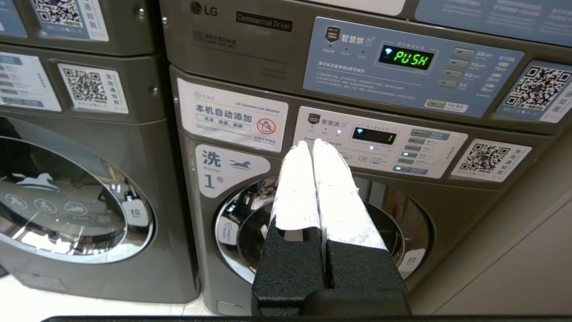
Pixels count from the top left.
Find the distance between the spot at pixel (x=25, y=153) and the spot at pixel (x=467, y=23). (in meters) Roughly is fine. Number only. 0.86
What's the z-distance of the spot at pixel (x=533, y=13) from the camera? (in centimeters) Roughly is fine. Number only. 35
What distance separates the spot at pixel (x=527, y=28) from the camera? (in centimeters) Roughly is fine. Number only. 37
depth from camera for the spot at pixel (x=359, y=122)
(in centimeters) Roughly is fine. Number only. 47
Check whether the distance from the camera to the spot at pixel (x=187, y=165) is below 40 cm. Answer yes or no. No
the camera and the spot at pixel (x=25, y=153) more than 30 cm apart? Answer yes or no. Yes
